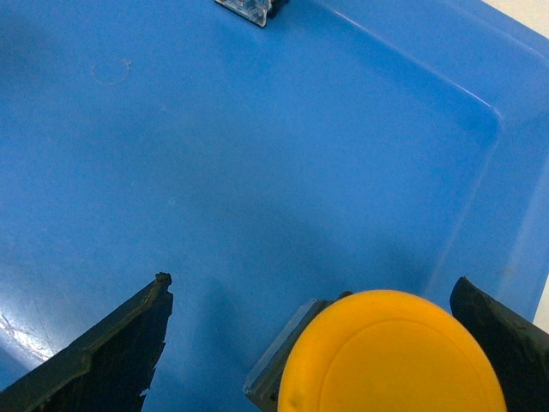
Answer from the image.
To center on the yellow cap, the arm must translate right.
